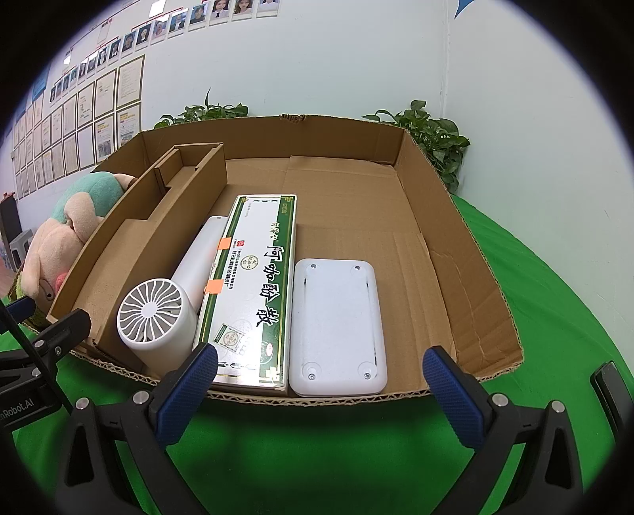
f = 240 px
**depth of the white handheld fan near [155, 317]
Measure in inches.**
5.5 in

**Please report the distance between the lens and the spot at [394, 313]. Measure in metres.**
0.223 m

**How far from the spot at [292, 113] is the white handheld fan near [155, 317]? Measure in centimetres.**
133.5 cm

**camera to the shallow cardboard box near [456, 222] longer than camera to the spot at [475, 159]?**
no

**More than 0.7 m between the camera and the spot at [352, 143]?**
no

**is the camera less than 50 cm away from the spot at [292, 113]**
no

